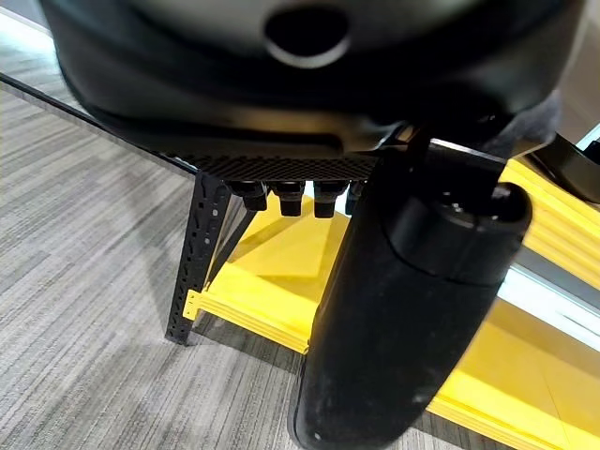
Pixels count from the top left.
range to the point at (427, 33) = 0.04 meters
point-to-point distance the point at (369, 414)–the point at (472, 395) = 0.61 meters
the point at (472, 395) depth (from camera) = 0.54 meters
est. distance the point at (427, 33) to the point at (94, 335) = 0.65 meters
